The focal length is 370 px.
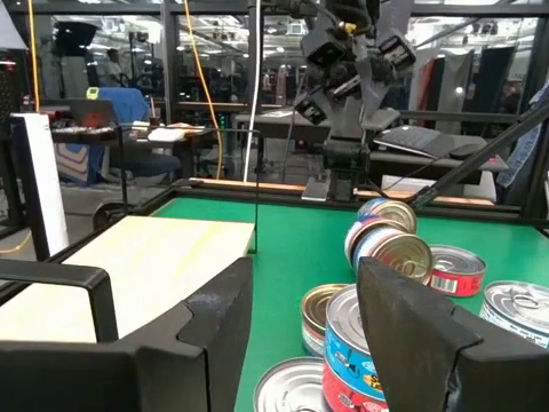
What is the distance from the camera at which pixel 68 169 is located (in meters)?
3.422

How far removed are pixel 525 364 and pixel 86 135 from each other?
7.475 feet

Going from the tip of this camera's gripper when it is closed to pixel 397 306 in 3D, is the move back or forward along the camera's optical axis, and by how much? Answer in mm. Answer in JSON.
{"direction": "back", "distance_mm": 32}

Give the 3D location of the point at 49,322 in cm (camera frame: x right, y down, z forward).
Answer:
(-19.5, 10.1, 31.7)

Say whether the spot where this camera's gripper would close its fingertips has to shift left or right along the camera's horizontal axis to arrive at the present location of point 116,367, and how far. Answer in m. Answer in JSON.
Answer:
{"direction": "left", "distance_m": 0.025}

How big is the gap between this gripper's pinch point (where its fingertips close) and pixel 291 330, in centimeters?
29.6

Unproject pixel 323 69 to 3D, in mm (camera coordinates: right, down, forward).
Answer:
(70, -197, 536)

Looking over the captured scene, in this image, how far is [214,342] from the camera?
2.43 inches

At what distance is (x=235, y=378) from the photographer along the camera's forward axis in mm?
80

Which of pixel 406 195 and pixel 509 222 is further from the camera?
pixel 406 195

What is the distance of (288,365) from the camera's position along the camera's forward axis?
29.2 centimetres

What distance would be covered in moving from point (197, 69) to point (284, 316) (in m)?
3.481

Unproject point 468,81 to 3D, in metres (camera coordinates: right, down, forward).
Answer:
(1.731, -1.109, 3.303)

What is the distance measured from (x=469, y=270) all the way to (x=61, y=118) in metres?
2.695

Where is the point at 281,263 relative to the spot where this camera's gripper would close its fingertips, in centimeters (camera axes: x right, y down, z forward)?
(0.1, 6.2, 41.6)

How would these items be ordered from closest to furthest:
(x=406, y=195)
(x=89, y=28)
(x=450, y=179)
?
(x=450, y=179), (x=406, y=195), (x=89, y=28)

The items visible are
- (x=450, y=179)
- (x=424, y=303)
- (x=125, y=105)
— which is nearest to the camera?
(x=424, y=303)

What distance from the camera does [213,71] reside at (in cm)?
348.9

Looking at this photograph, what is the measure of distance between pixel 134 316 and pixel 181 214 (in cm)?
39.0

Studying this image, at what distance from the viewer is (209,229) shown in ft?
1.719

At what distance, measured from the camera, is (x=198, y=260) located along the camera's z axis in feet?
1.416

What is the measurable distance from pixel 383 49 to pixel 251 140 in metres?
0.639

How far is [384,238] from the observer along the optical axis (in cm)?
41.2

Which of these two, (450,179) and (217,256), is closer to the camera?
(217,256)

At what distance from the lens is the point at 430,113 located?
3.312 meters

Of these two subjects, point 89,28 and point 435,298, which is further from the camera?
point 89,28

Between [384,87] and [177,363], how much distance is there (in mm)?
517
